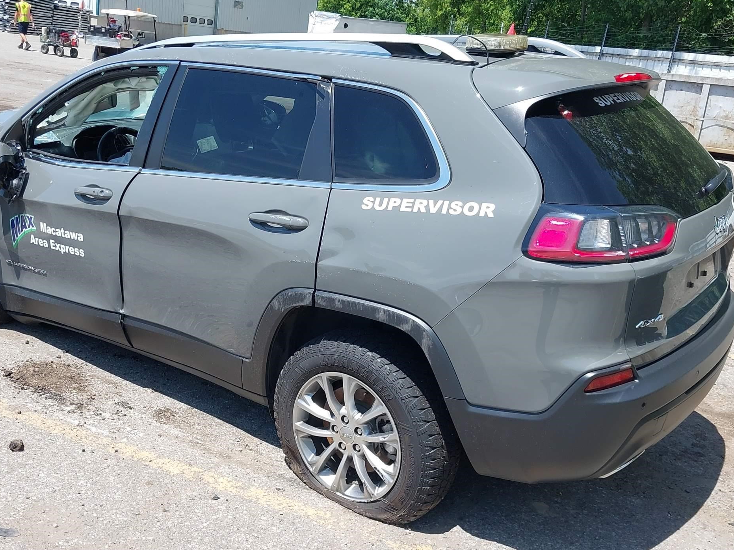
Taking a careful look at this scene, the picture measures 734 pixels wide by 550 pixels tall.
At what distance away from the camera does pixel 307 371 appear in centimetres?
341

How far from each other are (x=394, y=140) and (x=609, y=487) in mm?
1976

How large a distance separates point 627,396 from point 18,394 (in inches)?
123

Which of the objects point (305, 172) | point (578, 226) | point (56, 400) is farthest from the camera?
point (56, 400)

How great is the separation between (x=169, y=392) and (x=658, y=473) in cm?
259

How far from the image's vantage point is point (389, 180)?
3.22 m

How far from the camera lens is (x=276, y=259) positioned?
3.39m

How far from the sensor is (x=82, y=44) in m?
33.3

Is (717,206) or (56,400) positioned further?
(56,400)

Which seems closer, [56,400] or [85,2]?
[56,400]

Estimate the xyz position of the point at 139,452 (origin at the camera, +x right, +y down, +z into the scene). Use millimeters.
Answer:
(-1083, 848, 3823)

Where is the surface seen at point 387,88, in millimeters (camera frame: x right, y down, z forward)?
(84, -756, 3290)

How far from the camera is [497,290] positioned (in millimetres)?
2915

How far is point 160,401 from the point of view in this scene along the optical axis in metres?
4.36

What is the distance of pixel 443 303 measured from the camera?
301 cm

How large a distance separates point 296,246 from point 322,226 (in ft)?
0.48

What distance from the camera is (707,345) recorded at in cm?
337

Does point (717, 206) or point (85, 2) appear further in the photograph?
point (85, 2)

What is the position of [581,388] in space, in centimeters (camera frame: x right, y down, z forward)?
(75, 40, 287)

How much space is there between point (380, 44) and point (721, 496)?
8.59ft

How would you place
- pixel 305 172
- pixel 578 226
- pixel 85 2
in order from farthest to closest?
pixel 85 2 > pixel 305 172 > pixel 578 226

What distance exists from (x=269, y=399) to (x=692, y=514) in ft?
6.47

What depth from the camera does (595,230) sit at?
2848 mm
